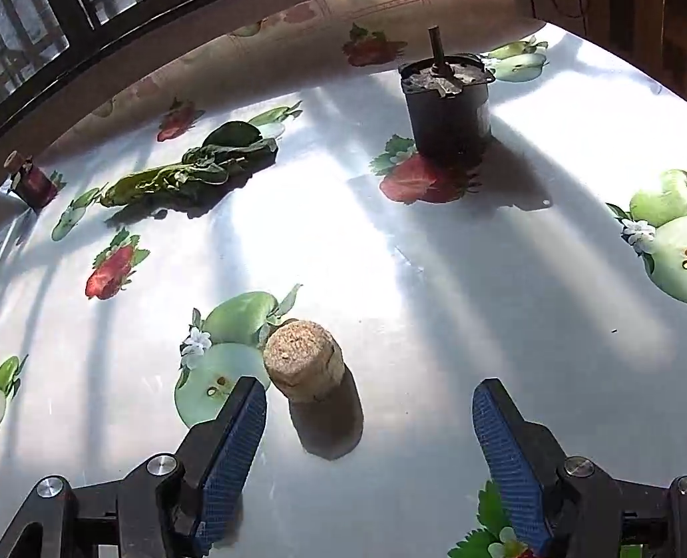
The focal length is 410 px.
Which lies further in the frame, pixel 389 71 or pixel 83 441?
pixel 389 71

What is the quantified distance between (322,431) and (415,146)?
21.7cm

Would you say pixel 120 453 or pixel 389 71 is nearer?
pixel 120 453

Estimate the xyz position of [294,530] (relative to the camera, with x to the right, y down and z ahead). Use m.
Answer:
(-0.022, 0.107, 0.149)

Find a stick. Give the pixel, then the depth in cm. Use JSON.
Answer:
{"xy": [437, 47], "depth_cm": 23.8}

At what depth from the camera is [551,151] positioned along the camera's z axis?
0.818ft

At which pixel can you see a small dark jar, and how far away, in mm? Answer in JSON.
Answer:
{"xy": [32, 182], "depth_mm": 499}

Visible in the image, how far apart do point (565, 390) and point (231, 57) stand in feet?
1.71

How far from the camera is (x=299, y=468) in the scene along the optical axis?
6.60 inches

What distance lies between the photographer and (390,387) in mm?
181

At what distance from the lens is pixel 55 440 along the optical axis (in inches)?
8.41

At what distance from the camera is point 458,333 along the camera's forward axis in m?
0.19

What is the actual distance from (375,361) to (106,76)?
1.27 metres

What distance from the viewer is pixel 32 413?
0.24 meters

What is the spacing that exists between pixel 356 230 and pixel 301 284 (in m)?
0.05

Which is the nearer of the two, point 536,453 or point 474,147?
point 536,453

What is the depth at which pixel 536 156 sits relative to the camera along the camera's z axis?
25.1cm

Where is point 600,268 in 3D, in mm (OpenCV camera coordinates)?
(134, -6, 183)

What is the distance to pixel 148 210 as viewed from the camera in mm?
358
